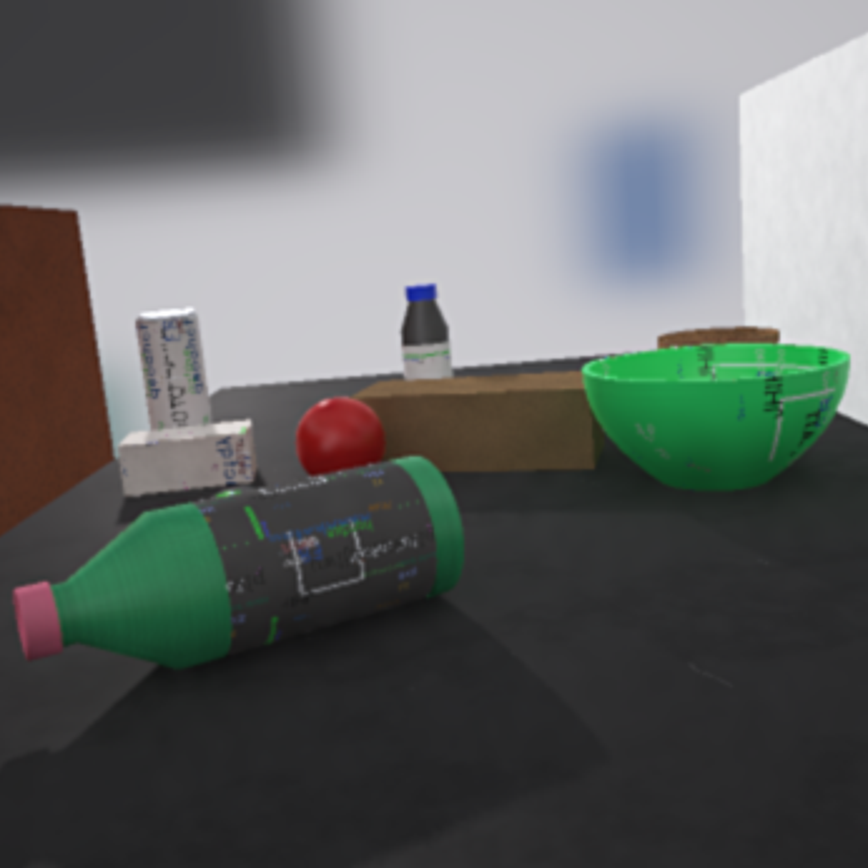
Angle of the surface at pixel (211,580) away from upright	17°
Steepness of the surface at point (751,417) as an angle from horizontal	71°
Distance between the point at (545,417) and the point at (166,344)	32.2 centimeters
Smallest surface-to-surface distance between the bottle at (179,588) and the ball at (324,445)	17.6 centimeters
